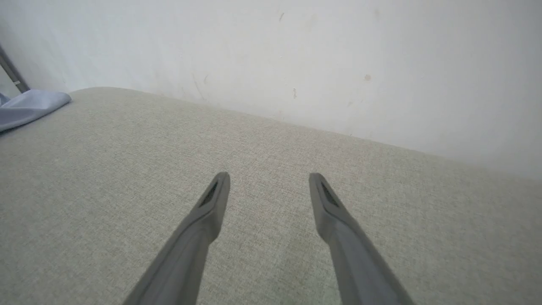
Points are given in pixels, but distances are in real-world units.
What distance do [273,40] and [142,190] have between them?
32.2 centimetres

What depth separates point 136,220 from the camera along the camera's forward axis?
16.5 centimetres

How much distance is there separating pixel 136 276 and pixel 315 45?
1.212ft

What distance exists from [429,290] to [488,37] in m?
0.303

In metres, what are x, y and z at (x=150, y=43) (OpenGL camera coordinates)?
(-0.306, 0.278, -0.525)

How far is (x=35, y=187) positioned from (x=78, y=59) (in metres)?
0.839

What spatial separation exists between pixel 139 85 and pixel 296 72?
0.544 metres

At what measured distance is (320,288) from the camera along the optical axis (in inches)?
5.01

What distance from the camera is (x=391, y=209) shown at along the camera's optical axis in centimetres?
17.7

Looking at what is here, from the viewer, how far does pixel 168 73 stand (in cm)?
55.9

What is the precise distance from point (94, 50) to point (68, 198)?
28.55 inches

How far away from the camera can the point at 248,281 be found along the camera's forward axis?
130 millimetres

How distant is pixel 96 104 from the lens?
0.373 meters

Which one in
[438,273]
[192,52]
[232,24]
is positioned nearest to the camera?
[438,273]

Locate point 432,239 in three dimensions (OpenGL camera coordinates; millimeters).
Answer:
(124, -67, -155)

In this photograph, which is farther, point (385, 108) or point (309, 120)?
point (309, 120)

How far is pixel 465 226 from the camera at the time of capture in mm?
164

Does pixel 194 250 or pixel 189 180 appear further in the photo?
pixel 189 180

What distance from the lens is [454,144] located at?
329mm

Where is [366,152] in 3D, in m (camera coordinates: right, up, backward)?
(0.116, -0.001, -0.250)

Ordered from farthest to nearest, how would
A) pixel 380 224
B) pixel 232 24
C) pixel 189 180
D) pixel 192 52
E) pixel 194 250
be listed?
pixel 192 52 > pixel 232 24 > pixel 189 180 > pixel 380 224 > pixel 194 250

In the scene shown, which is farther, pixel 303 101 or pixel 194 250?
pixel 303 101

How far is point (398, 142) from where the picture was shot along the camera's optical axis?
0.374 m
